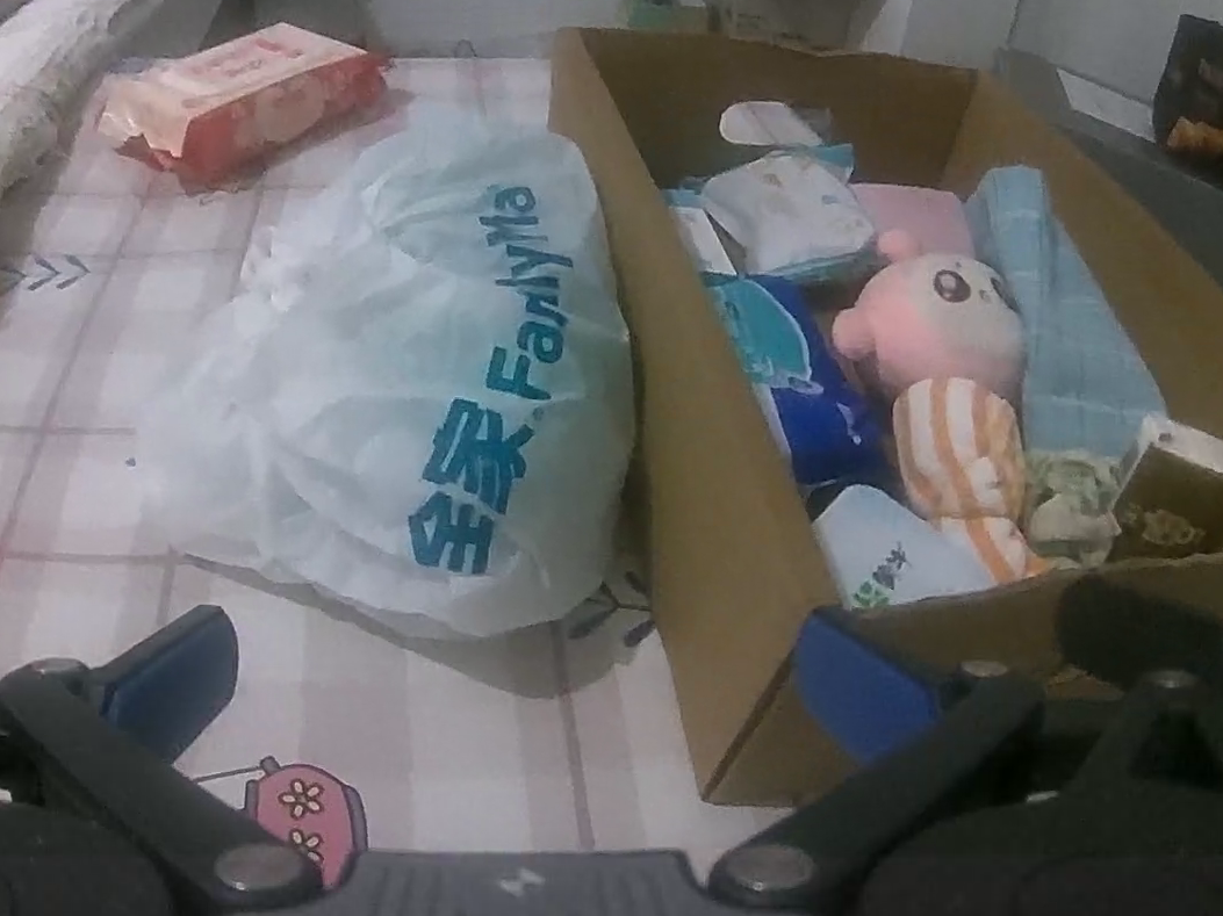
Prompt: Looking at this image, is the crinkled white plastic bag near <415, 363> narrow enough for a gripper whose fingers open to 10 cm? True or false?
Response: False

Prompt: does moving the crinkled white plastic bag near <415, 363> to the flat red wipes pack mean bringing it closer to the camera or farther from the camera?
Response: Farther

Prompt: left or right: which way must the crinkled white plastic bag near <415, 363> shift to be centred horizontally in the frame?
Response: Right

Prompt: On screen, relative to the crinkled white plastic bag near <415, 363>, is the flat red wipes pack up or down?
Response: Up

